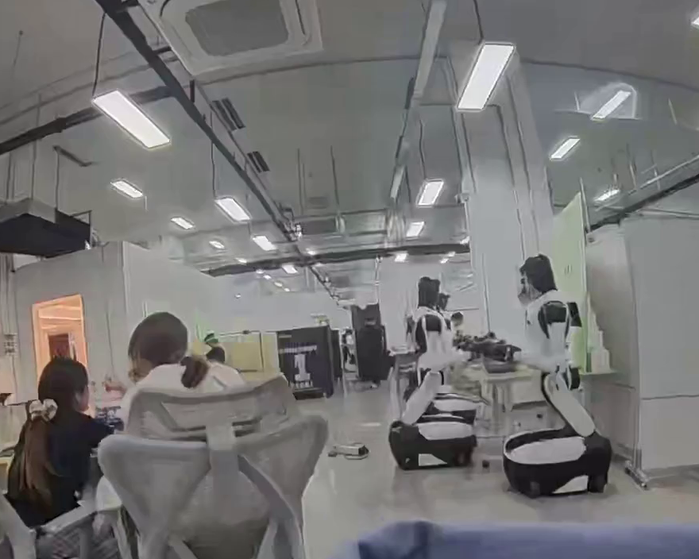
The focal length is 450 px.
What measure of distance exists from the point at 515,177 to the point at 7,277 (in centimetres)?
749.6

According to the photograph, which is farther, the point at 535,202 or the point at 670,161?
the point at 670,161

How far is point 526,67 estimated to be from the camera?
590.6 cm

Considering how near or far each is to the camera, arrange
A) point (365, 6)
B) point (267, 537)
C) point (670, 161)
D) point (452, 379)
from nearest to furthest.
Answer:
point (267, 537) < point (452, 379) < point (365, 6) < point (670, 161)

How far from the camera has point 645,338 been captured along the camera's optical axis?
2.554 m

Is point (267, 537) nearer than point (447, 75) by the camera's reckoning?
Yes

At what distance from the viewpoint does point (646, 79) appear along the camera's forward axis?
18.896 ft

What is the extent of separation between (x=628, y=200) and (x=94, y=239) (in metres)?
8.533

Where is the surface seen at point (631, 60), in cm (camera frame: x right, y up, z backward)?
(392.9, 338.7, -536.8)

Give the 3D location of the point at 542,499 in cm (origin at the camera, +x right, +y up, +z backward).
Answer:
(122.9, -130.4, -240.6)

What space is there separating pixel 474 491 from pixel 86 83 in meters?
5.305

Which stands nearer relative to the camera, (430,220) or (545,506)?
(545,506)

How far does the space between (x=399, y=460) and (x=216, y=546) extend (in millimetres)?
2620

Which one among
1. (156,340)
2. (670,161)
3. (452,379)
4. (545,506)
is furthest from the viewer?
(670,161)

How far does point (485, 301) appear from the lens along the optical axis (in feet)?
17.703

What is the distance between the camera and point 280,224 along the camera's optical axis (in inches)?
293.74

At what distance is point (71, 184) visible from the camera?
241.33 inches

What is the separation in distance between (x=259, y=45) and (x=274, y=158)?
4.463 m

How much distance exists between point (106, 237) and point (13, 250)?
1.542m

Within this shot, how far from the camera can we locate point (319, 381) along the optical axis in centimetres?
690.3

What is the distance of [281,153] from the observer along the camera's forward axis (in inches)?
286.35

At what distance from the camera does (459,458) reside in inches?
129.49

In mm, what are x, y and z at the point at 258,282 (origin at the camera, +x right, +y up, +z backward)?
(-1512, -19, -7516)
